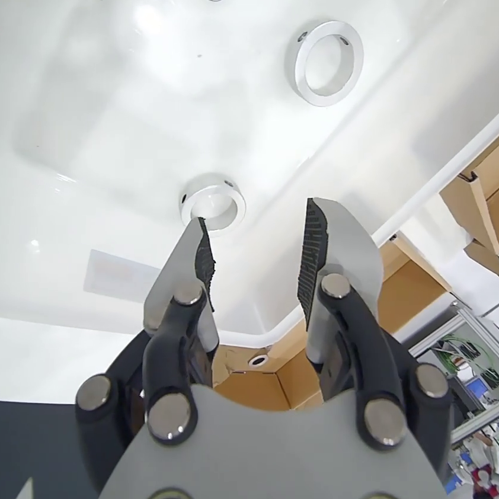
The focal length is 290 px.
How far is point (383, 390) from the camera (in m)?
0.06
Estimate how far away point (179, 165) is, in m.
0.20
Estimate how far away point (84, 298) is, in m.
0.14
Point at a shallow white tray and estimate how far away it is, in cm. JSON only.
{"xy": [5, 230], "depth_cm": 18.6}
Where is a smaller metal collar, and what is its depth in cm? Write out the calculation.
Position in the image: (215, 201)
Opposite edges: (179, 202), (245, 202)
Apparent size = 245 − 179 = 66 px
Physical size ≈ 4.8 cm
Distance = focal length × physical size / apparent size = 290 × 4.8 / 66 = 21.1 cm
